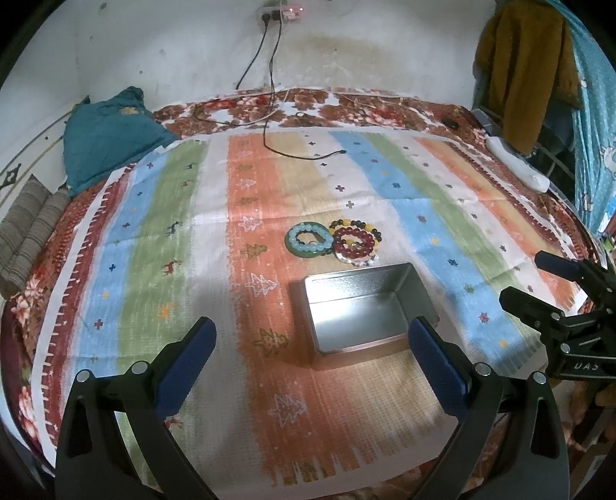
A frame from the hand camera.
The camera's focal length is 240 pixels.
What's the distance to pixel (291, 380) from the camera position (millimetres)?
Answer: 234
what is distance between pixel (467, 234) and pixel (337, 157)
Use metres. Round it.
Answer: 0.37
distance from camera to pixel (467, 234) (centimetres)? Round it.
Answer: 43
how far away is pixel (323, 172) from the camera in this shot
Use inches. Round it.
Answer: 20
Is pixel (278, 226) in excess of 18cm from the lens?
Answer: yep
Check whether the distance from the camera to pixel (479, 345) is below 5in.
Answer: nope
